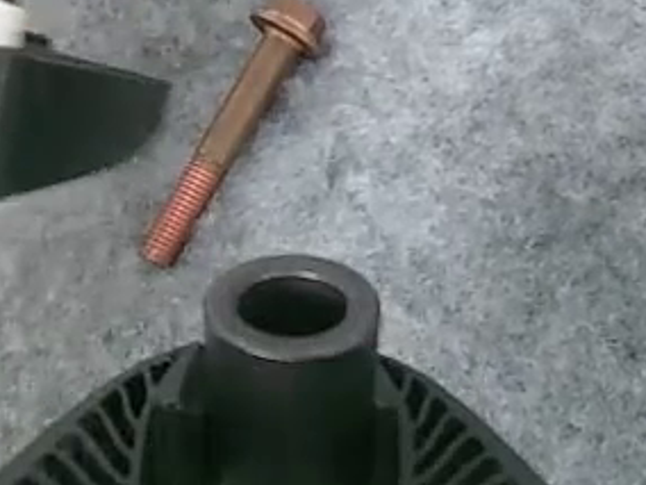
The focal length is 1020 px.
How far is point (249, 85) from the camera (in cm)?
25.7
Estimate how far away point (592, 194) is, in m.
0.231
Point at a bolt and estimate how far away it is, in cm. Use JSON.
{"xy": [292, 28], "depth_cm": 25.5}
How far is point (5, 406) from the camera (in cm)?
25.8
